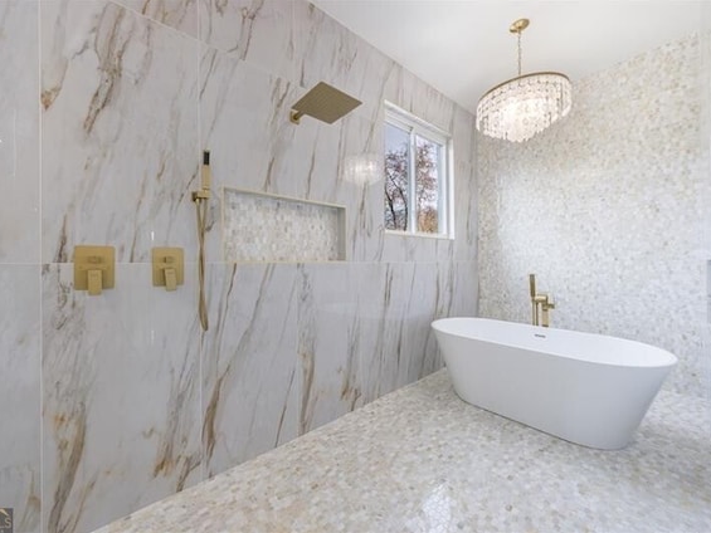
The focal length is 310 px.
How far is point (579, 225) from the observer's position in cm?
295

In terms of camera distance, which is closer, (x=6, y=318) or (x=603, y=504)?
(x=6, y=318)

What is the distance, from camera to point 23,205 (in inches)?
41.4

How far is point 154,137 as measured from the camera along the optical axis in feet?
4.38

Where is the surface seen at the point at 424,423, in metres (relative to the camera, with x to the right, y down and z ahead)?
(0.44, 1.03, 2.08)

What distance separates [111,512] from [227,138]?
173cm

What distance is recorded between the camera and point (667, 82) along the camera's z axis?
256 centimetres

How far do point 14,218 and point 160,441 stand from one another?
3.48 feet

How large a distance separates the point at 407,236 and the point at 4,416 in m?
2.46

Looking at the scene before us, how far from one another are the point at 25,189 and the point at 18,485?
41.7 inches

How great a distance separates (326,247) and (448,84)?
203cm

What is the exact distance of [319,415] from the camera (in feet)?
6.50

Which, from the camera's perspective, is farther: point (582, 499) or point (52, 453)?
point (582, 499)

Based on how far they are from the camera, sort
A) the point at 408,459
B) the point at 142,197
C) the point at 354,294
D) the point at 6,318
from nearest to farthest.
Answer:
the point at 6,318
the point at 142,197
the point at 408,459
the point at 354,294

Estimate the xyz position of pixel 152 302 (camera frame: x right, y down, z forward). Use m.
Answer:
(-0.90, 0.16, 1.33)

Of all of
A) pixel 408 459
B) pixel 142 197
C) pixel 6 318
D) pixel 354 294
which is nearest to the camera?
pixel 6 318

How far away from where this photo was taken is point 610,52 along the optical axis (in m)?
2.62

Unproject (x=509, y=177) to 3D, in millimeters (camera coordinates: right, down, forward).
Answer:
(1578, -921, 3354)

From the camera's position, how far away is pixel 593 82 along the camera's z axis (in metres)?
2.89

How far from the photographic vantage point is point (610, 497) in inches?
57.5

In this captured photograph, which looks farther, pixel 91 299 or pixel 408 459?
pixel 408 459

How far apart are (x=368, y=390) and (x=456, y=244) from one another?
1724 millimetres

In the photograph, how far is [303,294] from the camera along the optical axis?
1899 mm
